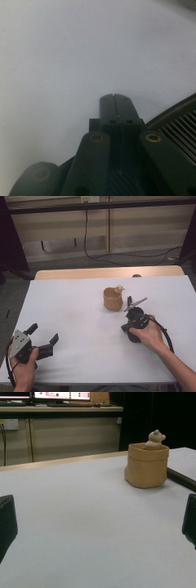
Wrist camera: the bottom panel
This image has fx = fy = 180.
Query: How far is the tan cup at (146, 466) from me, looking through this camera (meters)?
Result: 0.339
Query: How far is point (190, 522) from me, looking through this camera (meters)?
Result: 0.090
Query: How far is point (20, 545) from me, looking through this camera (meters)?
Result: 0.204
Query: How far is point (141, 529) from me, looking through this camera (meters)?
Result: 0.250
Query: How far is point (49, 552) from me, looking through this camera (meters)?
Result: 0.199
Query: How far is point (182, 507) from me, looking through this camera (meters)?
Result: 0.312
